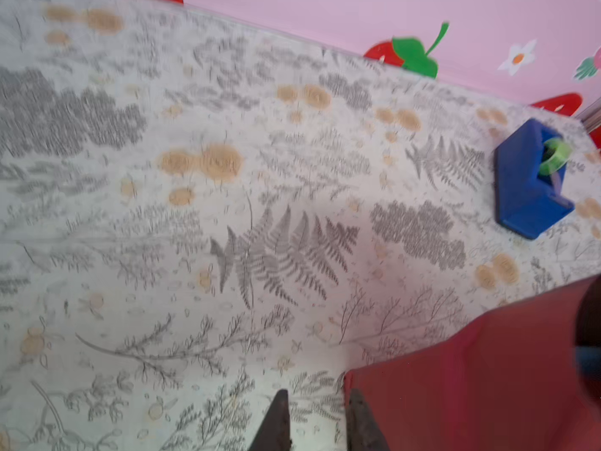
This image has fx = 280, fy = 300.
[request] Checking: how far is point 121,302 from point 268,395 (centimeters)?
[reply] 13.4
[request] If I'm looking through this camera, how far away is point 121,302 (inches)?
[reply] 9.1
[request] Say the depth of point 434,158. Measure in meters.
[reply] 0.408
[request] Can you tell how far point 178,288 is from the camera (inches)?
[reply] 9.6
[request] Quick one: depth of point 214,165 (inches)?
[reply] 12.2
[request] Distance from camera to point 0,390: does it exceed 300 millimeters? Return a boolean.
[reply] False
